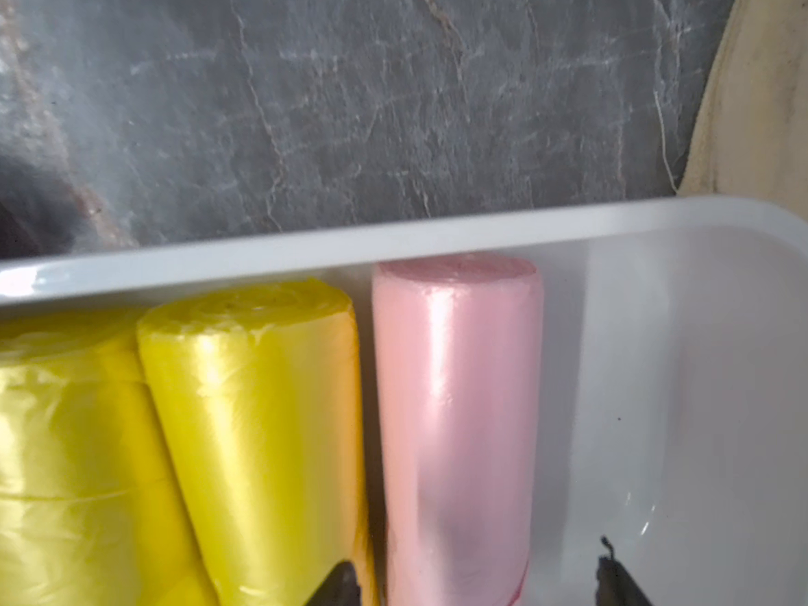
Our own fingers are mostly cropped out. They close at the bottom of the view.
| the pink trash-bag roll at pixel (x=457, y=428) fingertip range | 3.3 cm |
